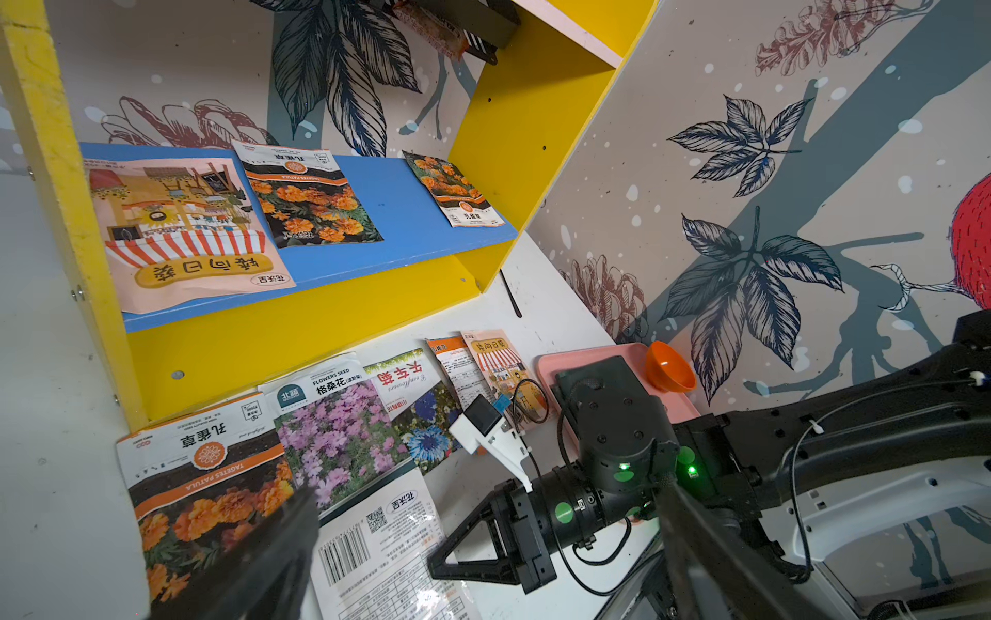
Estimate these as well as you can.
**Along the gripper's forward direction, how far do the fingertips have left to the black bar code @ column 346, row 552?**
The black bar code @ column 346, row 552: 0.128 m.

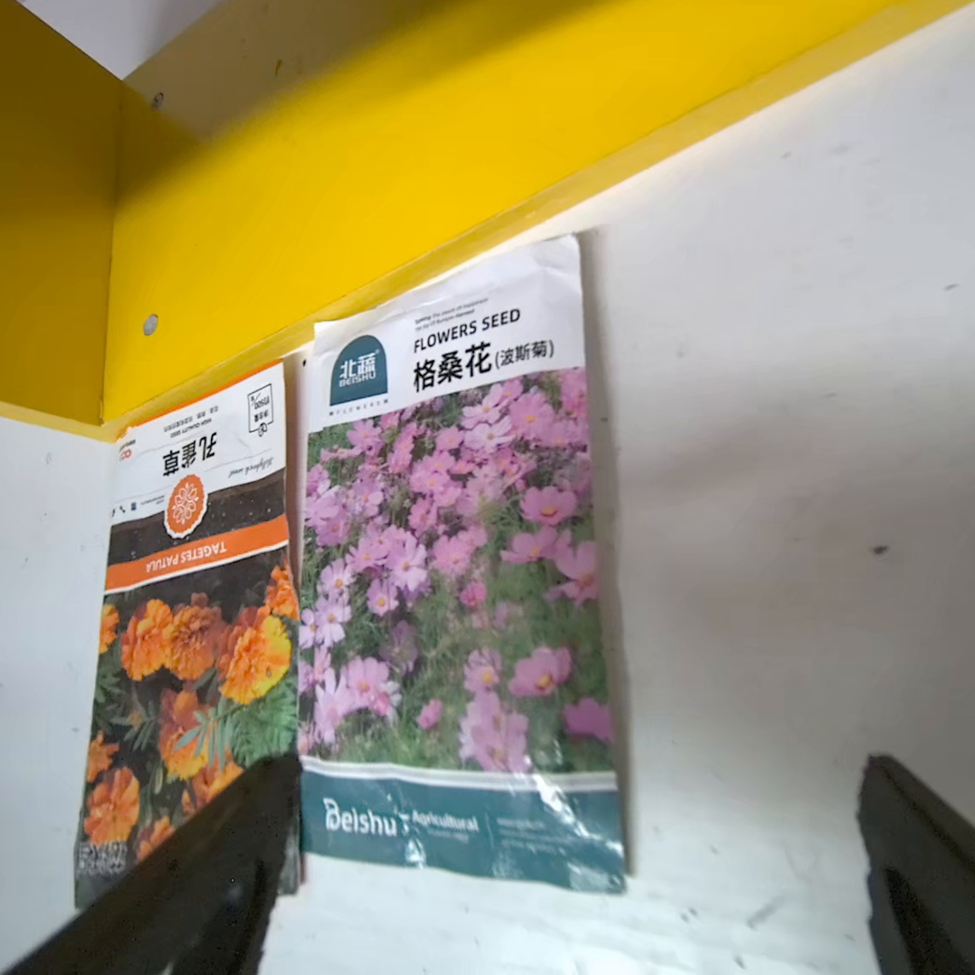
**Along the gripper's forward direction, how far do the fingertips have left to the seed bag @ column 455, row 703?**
The seed bag @ column 455, row 703: 0.056 m.

